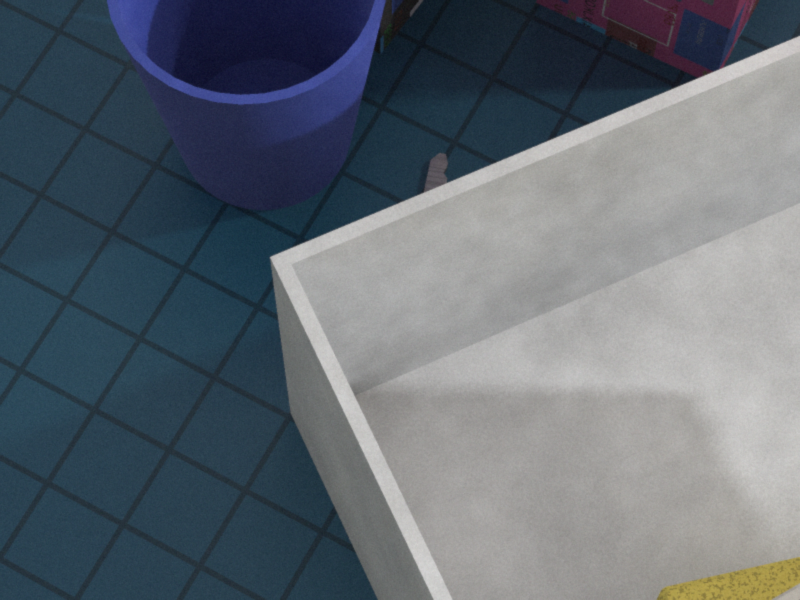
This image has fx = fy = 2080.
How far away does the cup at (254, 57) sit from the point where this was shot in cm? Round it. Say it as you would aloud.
sixty-eight centimetres
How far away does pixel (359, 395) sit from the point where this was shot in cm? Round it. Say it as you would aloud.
sixty-four centimetres
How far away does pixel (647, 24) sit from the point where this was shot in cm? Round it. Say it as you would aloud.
sixty-seven centimetres
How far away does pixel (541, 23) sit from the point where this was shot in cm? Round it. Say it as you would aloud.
sixty-nine centimetres
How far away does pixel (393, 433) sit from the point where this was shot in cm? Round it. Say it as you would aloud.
sixty-three centimetres
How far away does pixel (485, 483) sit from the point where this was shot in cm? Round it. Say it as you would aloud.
sixty-three centimetres
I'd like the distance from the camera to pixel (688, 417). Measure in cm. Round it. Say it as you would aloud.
sixty-four centimetres
